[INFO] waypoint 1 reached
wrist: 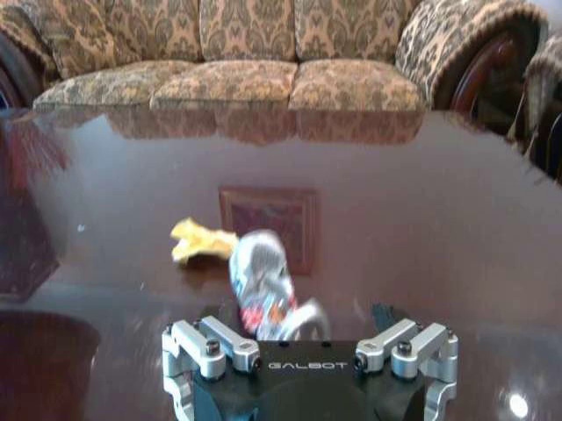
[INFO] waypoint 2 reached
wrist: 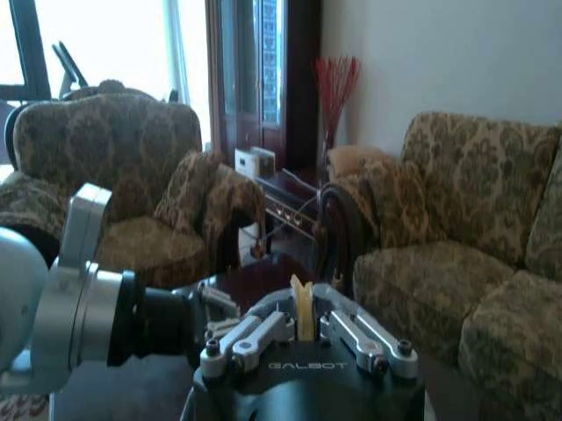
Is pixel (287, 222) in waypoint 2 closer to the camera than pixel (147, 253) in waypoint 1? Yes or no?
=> No.
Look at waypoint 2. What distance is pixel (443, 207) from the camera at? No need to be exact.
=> Around 164 cm.
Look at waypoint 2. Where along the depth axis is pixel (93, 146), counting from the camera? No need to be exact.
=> Around 164 cm.
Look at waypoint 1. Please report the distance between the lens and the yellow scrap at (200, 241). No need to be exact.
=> Around 36 cm.
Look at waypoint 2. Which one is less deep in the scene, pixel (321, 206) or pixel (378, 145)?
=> Pixel (321, 206).
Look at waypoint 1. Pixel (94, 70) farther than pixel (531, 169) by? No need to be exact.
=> Around 87 cm.
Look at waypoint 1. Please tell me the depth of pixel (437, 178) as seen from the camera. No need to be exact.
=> Around 49 cm.
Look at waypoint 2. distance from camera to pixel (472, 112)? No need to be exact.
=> Around 180 cm.
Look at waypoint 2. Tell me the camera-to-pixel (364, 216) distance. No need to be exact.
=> Around 151 cm.
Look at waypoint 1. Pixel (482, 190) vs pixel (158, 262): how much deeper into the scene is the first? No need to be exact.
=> Around 10 cm.
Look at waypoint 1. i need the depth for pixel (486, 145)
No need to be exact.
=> Around 59 cm.
